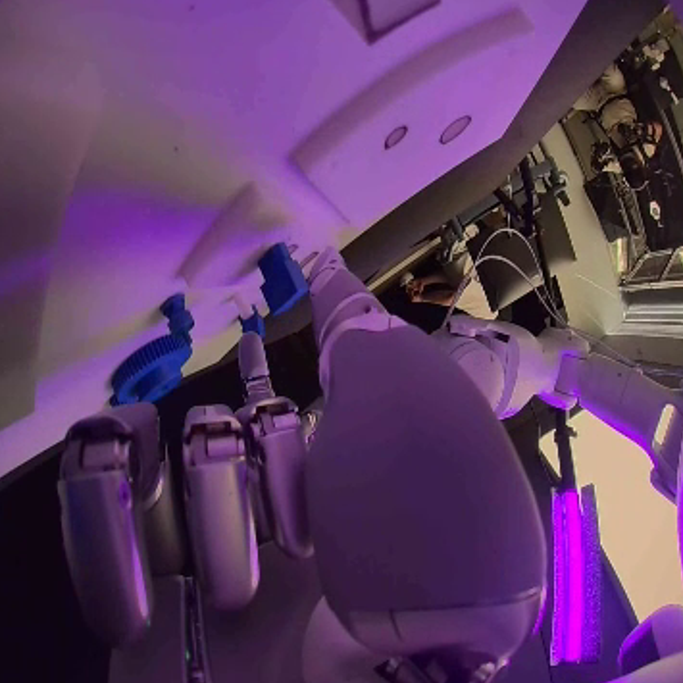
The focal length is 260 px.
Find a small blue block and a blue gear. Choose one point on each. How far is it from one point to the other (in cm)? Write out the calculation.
Small blue block: pixel (281, 278), depth ≈ 13.3 cm
Blue gear: pixel (149, 366), depth ≈ 14.3 cm
Difference in the image plane ≈ 9.6 cm
Depth difference = 14.3 − 13.3 = 1.0 cm
Distance = √(difference in the image plane² + depth difference²) = √(9.6² + 1.0²) = 9.7 cm
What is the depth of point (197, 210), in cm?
8.2
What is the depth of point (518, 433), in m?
2.121
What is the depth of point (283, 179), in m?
0.097
